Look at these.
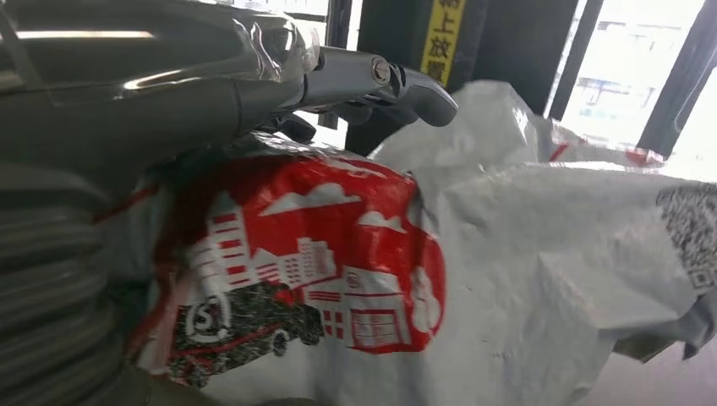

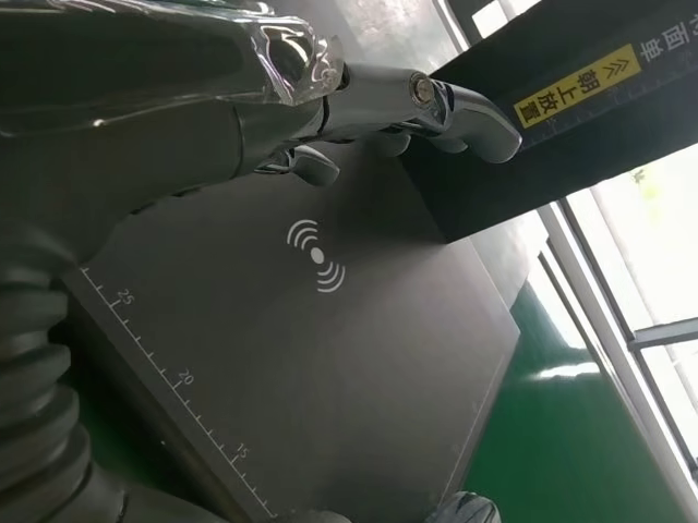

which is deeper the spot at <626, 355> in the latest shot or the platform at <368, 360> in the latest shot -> The spot at <626, 355> in the latest shot is deeper.
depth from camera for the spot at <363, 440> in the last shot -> Its depth is about 302 mm.
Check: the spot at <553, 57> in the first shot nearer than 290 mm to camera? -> Yes.
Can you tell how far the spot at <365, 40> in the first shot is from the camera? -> I'd say 270 mm.
